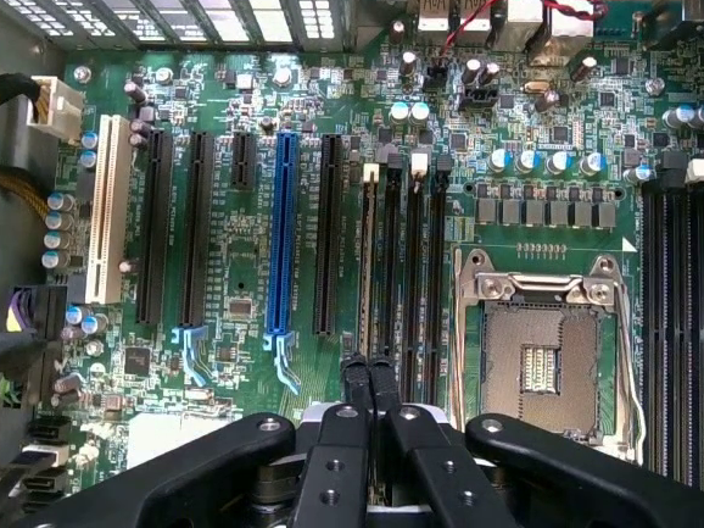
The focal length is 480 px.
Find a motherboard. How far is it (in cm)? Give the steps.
Location: (409, 205)
Opposite edges: (43, 264), (642, 232)
Apparent span = √((642 − 43)² + (264 − 232)²) = 600 px
True span ≈ 27.1 cm
Distance from the camera = focal length × true span / apparent span = 480 × 27.1 / 600 = 21.7 cm
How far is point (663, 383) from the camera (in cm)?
20.4
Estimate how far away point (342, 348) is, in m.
0.217
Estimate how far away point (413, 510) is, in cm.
8.1
